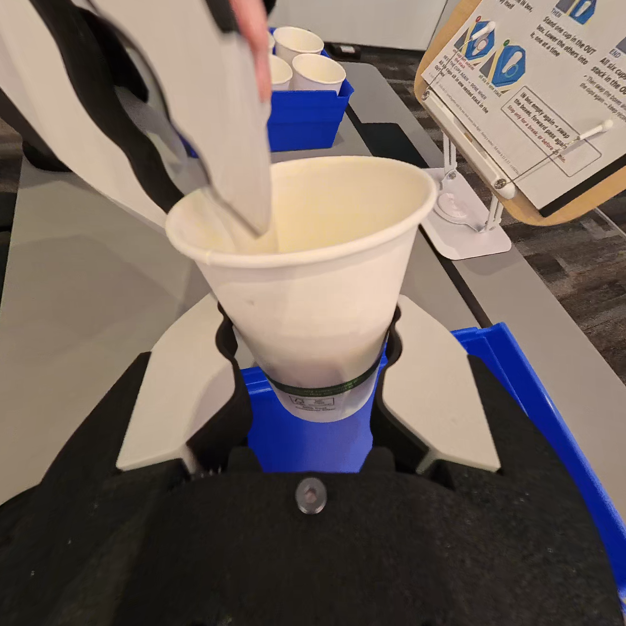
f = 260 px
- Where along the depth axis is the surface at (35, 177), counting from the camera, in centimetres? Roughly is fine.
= 38
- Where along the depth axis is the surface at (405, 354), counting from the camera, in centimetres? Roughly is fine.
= 9
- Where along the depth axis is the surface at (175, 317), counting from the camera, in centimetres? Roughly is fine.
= 32
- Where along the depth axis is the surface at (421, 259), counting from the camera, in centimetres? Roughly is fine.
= 43
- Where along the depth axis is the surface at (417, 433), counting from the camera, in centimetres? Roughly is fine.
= 6
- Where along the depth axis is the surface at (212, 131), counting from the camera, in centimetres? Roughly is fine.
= 8
